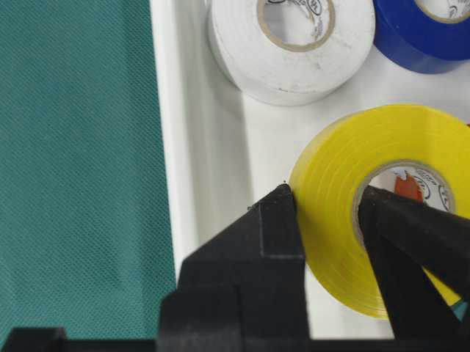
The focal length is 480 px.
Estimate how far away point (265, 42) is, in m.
0.21
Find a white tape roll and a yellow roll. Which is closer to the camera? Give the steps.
White tape roll: at (281, 71), depth ≈ 21.3 cm
Yellow roll: at (356, 147), depth ≈ 15.4 cm
Comparison: 15.4 < 21.3
Closer: yellow roll
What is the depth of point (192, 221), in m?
0.18
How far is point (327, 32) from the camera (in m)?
0.22
